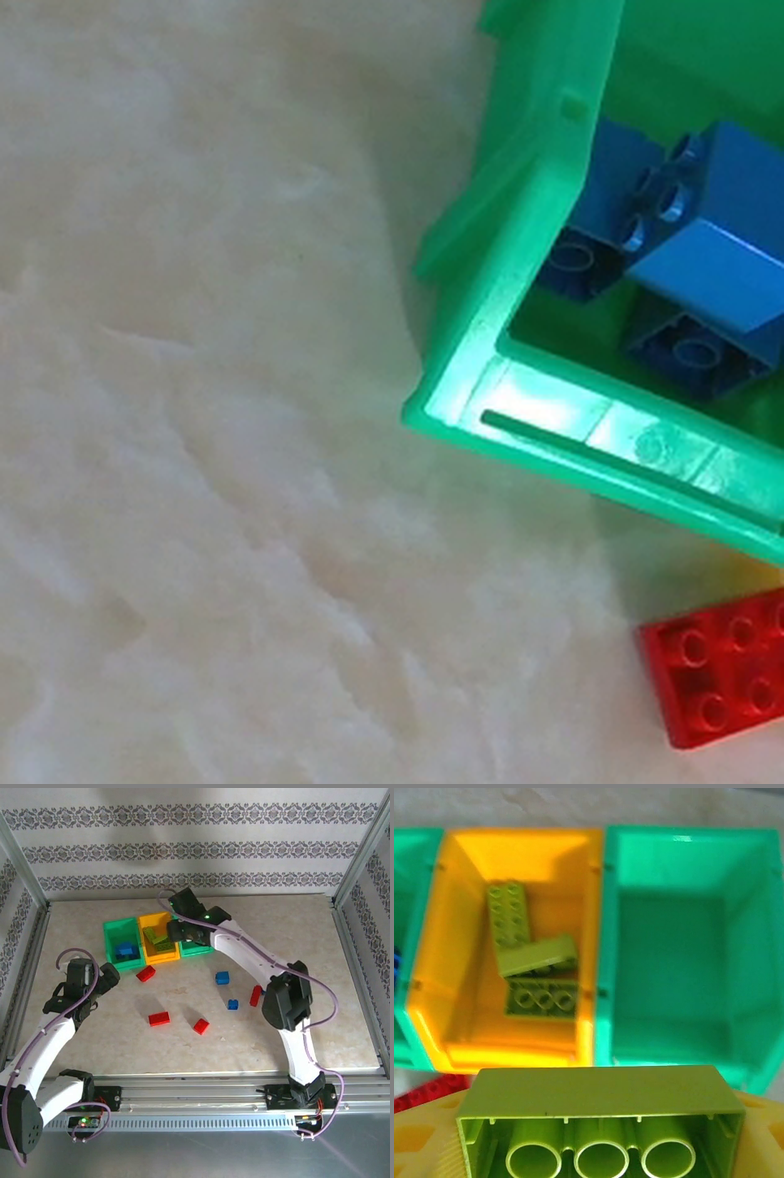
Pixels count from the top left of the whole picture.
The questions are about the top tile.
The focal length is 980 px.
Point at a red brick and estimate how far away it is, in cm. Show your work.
Pixel: (750, 661)
Opposite edges: (732, 602), (771, 719)
Size in the image = sqrt((771 - 732)^2 + (719 - 602)^2) = 123 px
Real size: about 3.1 cm
Distance = focal length * real size / size in the image = 980 * 3.1 / 123 = 24.7 cm
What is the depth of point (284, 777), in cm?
22.1
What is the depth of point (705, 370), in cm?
28.2
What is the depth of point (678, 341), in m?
0.27
